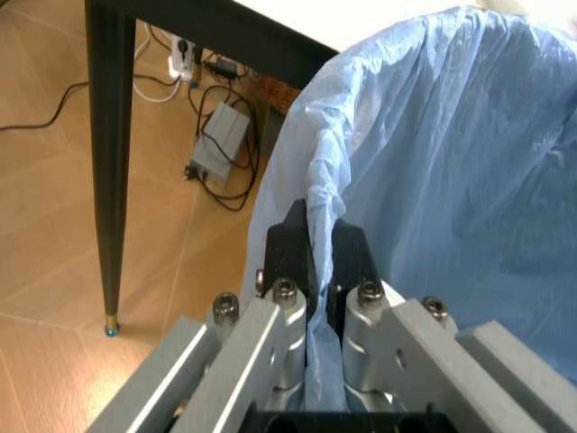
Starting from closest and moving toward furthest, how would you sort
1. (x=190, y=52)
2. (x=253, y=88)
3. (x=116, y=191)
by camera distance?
(x=116, y=191)
(x=190, y=52)
(x=253, y=88)

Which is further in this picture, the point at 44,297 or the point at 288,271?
the point at 44,297

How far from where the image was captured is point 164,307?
2.695ft

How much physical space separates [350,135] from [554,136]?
146mm

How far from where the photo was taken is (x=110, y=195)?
1.454 feet

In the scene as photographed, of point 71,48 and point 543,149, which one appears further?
point 71,48

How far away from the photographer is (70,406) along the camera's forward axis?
2.211 feet

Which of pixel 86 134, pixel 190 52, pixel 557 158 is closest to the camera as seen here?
pixel 557 158

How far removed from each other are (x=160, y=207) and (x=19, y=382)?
462mm

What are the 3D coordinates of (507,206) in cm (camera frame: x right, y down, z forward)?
(15.5, -0.6, 20.3)

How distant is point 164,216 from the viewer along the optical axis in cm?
93.2

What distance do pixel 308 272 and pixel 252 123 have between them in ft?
3.79

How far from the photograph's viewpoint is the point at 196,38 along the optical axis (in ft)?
0.81

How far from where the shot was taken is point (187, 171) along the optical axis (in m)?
1.00

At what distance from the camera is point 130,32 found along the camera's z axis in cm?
30.3

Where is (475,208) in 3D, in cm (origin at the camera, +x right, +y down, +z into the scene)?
(13.9, -0.4, 21.3)

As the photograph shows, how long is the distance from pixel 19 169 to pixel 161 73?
533mm

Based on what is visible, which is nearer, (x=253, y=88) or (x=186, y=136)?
(x=186, y=136)

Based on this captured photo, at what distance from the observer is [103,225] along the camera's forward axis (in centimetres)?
48.5

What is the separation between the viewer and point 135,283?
822 millimetres

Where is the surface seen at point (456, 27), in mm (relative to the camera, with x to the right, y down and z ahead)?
(96, -80, 164)

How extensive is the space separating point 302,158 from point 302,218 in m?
0.03

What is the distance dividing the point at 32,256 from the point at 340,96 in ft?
3.12
